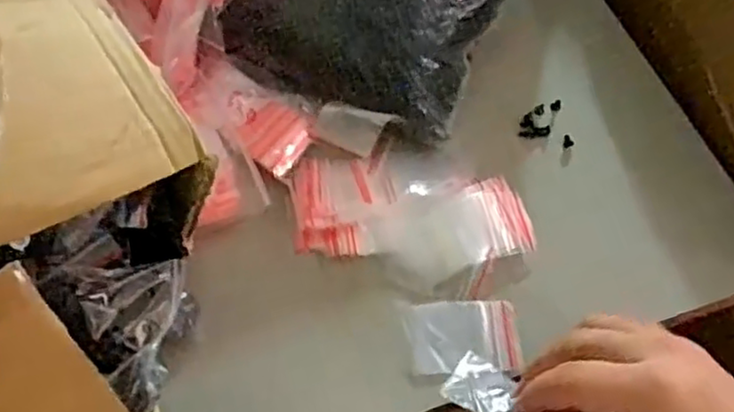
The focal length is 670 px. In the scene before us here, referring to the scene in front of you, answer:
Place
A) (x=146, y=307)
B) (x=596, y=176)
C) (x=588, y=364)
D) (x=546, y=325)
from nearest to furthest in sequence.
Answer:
(x=588, y=364) → (x=146, y=307) → (x=546, y=325) → (x=596, y=176)

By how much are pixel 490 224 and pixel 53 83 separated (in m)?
0.260

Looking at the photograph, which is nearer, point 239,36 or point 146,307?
point 146,307

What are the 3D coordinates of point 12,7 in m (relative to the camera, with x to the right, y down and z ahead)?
(-0.175, -0.098, 0.315)

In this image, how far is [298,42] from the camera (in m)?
0.434

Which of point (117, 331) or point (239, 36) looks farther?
point (239, 36)

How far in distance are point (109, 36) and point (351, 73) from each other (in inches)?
6.03

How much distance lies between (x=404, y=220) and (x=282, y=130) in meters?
0.098

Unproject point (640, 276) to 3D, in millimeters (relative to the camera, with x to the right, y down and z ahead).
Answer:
(162, 41, 417)

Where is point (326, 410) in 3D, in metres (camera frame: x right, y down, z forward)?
(-0.024, 0.117, 0.398)

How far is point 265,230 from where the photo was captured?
42.8 cm

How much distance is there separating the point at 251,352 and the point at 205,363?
2.8cm

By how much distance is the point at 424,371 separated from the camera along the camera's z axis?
15.49 inches

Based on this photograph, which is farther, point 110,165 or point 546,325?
point 546,325

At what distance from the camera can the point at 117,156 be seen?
0.306m

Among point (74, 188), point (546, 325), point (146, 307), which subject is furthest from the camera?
point (546, 325)

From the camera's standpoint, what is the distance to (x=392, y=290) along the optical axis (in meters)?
0.416

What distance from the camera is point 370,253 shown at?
41.9 cm

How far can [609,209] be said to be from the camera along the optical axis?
0.436 meters

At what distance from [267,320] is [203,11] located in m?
0.198

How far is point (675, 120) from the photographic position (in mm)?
469

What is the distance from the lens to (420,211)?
1.370 ft

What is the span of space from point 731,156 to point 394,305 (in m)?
0.257
